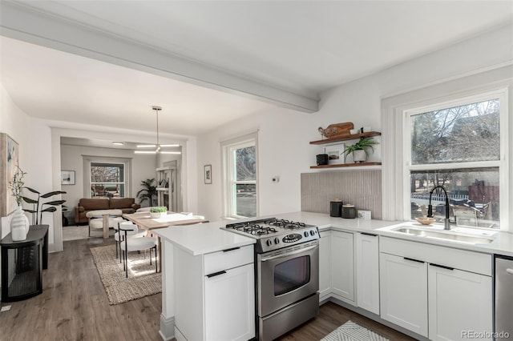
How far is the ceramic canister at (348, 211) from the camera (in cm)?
284.4
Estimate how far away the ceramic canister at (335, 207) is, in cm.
298.0
